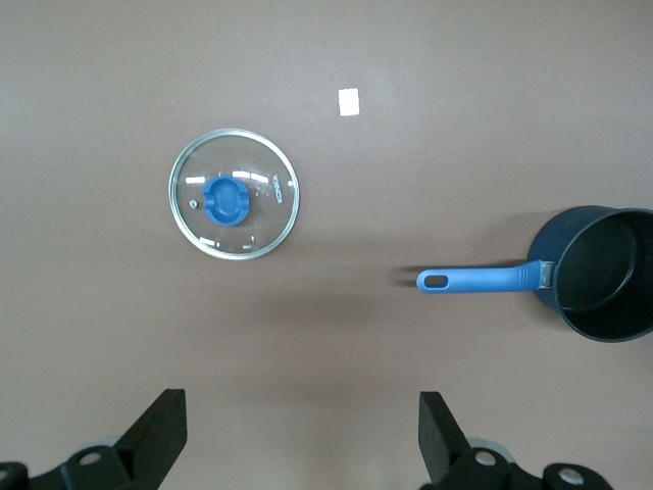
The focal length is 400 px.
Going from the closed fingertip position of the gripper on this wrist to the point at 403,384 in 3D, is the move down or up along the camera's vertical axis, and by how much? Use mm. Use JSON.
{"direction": "down", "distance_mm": 141}

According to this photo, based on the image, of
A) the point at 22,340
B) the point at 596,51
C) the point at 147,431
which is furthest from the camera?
the point at 22,340

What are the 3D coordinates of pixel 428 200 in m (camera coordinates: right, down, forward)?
(0.133, -0.066, 0.535)

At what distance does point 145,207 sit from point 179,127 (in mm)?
117

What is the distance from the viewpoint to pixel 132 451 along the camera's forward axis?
112mm

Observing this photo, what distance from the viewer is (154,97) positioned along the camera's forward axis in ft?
1.644

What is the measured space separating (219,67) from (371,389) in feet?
1.621

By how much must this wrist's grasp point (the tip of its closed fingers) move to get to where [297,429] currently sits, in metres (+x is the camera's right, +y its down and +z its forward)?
(-0.040, 0.216, 0.444)

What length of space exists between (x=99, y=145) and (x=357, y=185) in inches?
13.48

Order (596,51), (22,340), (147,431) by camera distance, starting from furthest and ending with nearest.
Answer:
(22,340), (596,51), (147,431)

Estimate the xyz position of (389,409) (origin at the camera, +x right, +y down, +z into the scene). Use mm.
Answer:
(91, 245, 603)

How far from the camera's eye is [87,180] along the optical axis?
1.714 feet

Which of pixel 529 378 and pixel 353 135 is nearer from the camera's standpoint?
pixel 353 135

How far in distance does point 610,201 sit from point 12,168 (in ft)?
2.646

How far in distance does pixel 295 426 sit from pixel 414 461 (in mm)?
200

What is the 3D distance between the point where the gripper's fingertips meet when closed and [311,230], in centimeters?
38.8

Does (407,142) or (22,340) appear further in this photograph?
(22,340)

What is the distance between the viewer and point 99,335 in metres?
0.571

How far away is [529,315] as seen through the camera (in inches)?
22.58

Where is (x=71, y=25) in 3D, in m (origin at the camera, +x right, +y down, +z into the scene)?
(-0.316, -0.275, 0.482)

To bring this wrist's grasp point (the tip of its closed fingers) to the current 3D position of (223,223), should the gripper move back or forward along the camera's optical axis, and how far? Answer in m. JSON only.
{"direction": "forward", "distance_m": 0.318}

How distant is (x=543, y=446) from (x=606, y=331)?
0.232m

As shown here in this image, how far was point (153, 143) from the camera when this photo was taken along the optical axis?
514 millimetres

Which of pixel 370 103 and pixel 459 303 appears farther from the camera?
pixel 459 303

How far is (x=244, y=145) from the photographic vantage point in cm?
51.5

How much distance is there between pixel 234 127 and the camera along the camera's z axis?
51.1cm

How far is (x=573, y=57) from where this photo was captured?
49.8 centimetres
